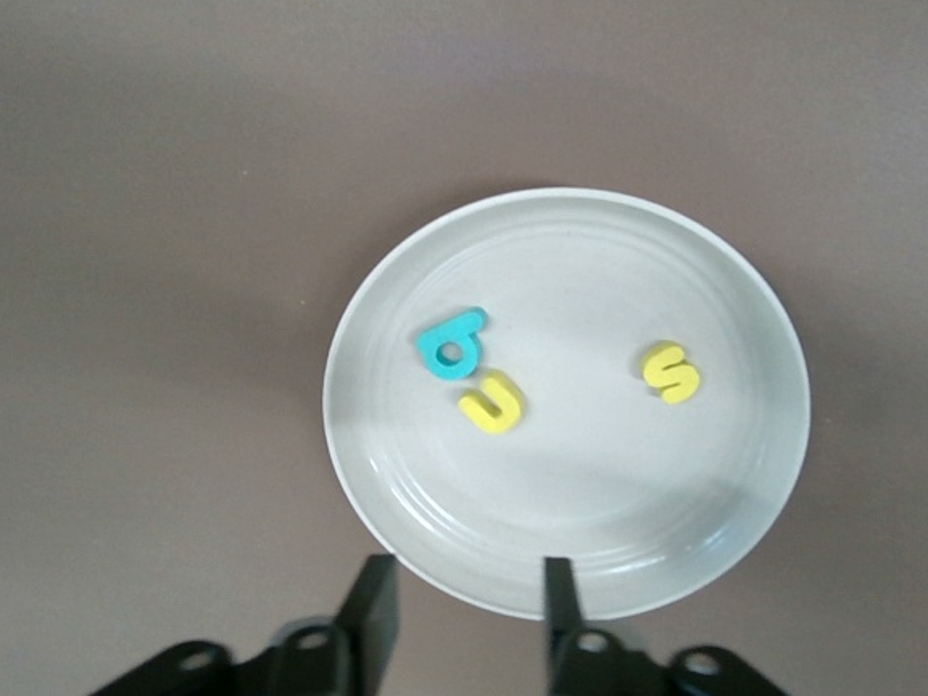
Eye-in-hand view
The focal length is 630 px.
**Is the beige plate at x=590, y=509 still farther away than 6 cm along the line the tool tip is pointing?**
Yes

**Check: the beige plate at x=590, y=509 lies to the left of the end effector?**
No

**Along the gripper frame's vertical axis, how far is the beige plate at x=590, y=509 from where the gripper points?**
2.3 cm down

